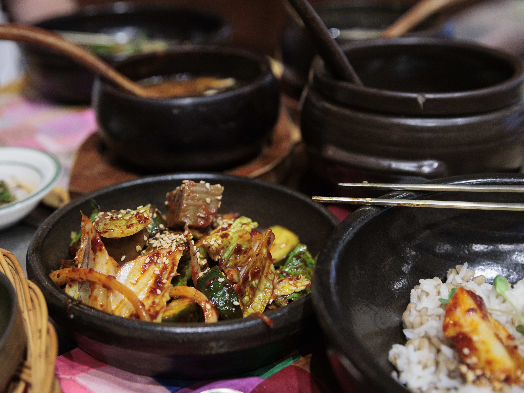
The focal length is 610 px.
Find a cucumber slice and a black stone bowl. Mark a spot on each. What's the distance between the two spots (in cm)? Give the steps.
Cucumber slice: pixel (220, 293), depth ≈ 35.9 cm
Black stone bowl: pixel (180, 337), depth ≈ 31.3 cm
Gap in the image plane ≈ 2.3 cm
Depth gap = 35.9 - 31.3 = 4.6 cm
Total distance = √(gap in the image plane² + depth gap²) = √(2.3² + 4.6²) = 5.1 cm
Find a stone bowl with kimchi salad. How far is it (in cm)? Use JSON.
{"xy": [182, 272], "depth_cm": 38.5}
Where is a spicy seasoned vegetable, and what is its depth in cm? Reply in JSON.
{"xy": [184, 262], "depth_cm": 38.7}
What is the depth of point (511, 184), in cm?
38.1
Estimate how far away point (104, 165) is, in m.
0.54
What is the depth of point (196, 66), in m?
0.62
